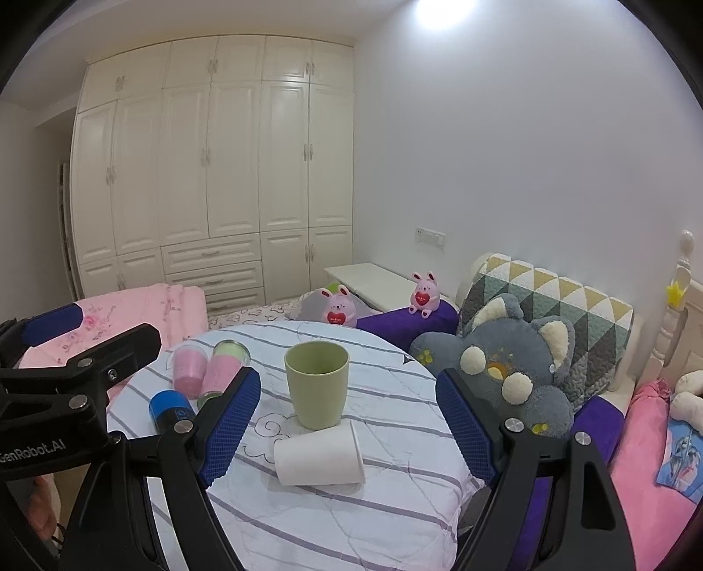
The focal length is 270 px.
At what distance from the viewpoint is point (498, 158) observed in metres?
0.951

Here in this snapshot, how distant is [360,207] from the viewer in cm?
208.5

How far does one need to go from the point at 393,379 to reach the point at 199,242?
72.94 inches

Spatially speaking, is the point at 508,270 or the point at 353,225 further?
the point at 353,225

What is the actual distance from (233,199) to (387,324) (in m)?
1.538

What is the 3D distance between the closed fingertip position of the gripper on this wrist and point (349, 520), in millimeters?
191

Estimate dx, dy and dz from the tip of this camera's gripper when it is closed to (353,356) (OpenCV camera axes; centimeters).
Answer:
(1.1, 6.3, 35.5)

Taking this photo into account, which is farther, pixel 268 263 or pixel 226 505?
pixel 268 263

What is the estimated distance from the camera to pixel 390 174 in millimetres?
1669

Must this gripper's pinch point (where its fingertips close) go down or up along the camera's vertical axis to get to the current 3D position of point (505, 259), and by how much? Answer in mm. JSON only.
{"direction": "up", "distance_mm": 203}

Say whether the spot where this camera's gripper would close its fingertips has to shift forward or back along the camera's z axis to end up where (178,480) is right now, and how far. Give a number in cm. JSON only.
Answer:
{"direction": "back", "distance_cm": 8.0}

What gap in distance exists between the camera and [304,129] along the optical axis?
1.792 metres

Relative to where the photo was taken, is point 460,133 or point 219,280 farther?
point 219,280

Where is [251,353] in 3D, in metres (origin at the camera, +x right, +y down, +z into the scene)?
(-0.181, 0.099, 0.486)

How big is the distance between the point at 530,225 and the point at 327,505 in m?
1.153

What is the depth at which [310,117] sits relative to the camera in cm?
177.1

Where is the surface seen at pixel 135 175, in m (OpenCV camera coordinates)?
(-1.518, -0.909, 1.341)

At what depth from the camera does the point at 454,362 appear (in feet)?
2.674

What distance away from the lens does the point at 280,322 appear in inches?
24.07

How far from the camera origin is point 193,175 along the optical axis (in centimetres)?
156.6

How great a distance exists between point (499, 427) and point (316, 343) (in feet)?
0.954

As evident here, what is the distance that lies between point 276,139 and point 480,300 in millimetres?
1789

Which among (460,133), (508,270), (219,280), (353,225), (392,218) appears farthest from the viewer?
(353,225)

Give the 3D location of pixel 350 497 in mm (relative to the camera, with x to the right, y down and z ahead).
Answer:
(4, 203, 228)

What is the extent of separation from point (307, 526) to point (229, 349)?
0.935ft

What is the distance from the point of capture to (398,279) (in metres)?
1.714

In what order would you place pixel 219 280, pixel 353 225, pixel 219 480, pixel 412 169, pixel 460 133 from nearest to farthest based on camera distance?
pixel 219 480
pixel 460 133
pixel 412 169
pixel 219 280
pixel 353 225
